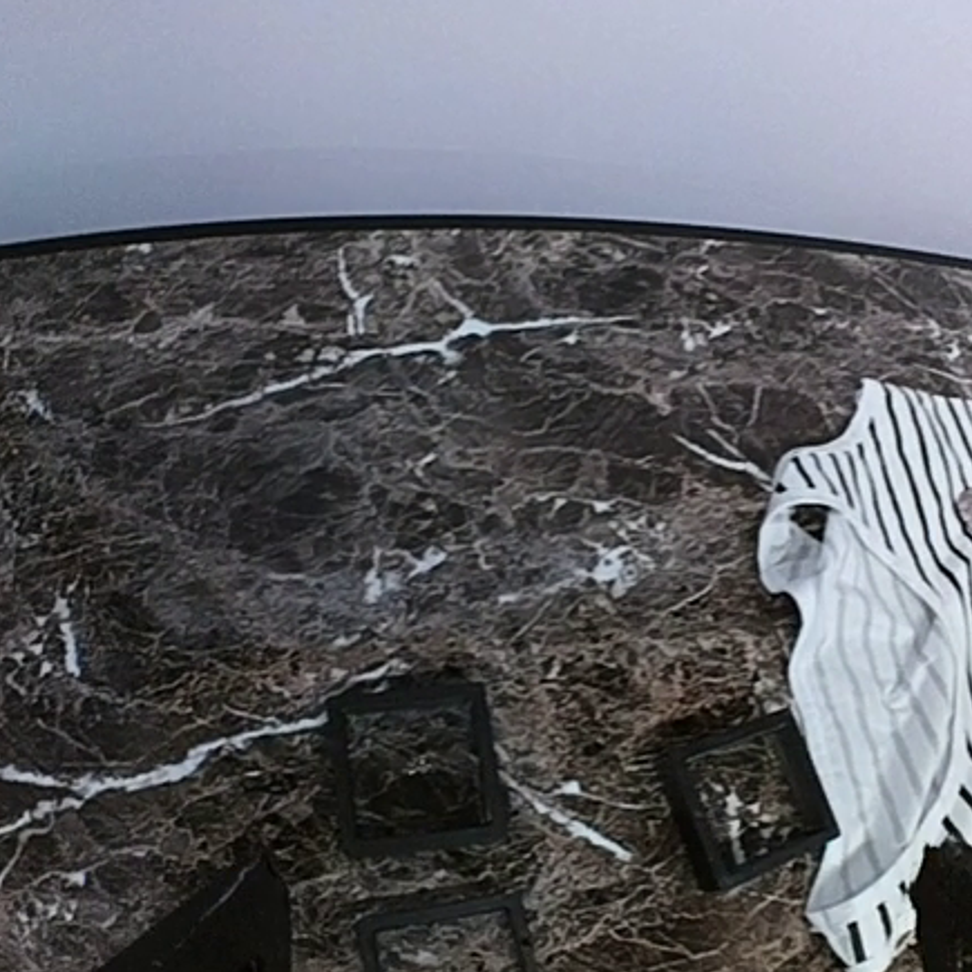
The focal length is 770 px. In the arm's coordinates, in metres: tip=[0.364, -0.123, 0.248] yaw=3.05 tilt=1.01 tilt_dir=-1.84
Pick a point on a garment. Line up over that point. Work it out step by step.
Garment: pixel (908, 593)
Where the gripper would land: (434, 929)
Error right in the image ~ 0.261 m
Error up in the image ~ 0.180 m
Image right, in the arm's axes = (cos(yaw), sin(yaw)) = (cos(3.05), sin(3.05)) = (-0.996, 0.091)
Image up, in the arm's axes = (-sin(yaw), cos(yaw)) = (-0.091, -0.996)
Move = error right * image right + error up * image up = 0.261 * (-0.996, 0.091) + 0.180 * (-0.091, -0.996) = (-0.276, -0.156) m
New position = tip + move = (0.364, -0.123) + (-0.276, -0.156) = (0.088, -0.279) m
Length of the move = sqrt((-0.276)**2 + (-0.156)**2) = 0.317 m
Lined up to begin with (within 0.02 m)? 0.317 >= 0.02, so no
